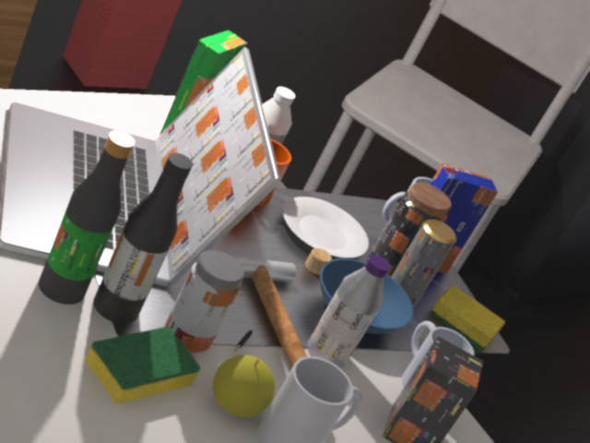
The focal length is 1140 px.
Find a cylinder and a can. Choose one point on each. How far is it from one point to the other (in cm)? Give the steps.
Cylinder: pixel (317, 260), depth ≈ 164.8 cm
Can: pixel (424, 258), depth ≈ 163.6 cm
Offset in the image plane ≈ 15.4 cm
Depth offset = 164.8 - 163.6 = 1.2 cm
Total distance = √(offset in the image plane² + depth offset²) = √(15.4² + 1.2²) = 15.4 cm
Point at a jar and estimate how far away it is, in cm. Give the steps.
Location: (206, 300)
Edges: (183, 343), (228, 254)
Apparent size = √((228 - 183)² + (343 - 254)²) = 100 px
Real size ≈ 12.2 cm
Distance from the camera = focal length × real size / apparent size = 1140 × 12.2 / 100 = 139.1 cm
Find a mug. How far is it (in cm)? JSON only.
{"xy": [306, 411], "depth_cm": 127.9}
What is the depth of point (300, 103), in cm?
355.4
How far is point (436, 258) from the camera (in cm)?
163.5
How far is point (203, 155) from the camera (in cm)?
159.6
